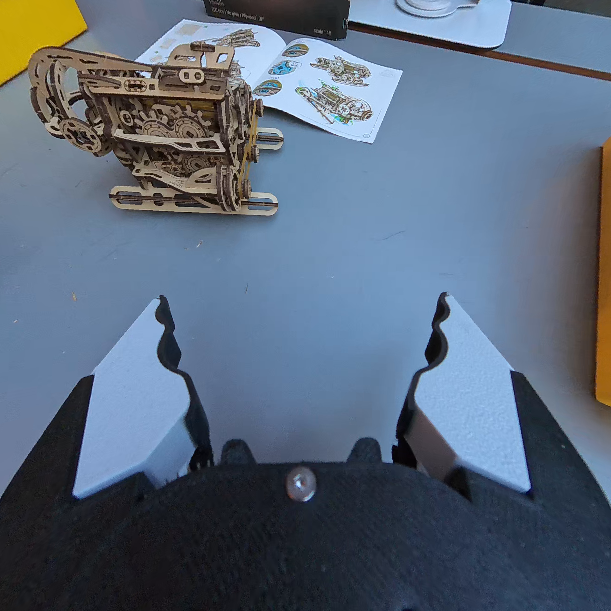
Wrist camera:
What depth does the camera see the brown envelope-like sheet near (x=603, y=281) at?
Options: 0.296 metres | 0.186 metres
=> 0.186 metres
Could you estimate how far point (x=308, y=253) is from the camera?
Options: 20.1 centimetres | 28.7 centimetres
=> 20.1 centimetres
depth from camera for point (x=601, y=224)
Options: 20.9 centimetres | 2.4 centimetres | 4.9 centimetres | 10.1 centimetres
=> 20.9 centimetres
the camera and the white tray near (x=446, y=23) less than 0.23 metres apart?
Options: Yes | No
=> No
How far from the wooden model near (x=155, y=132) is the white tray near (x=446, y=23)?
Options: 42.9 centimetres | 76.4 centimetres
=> 42.9 centimetres
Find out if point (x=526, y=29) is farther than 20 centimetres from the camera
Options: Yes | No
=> Yes
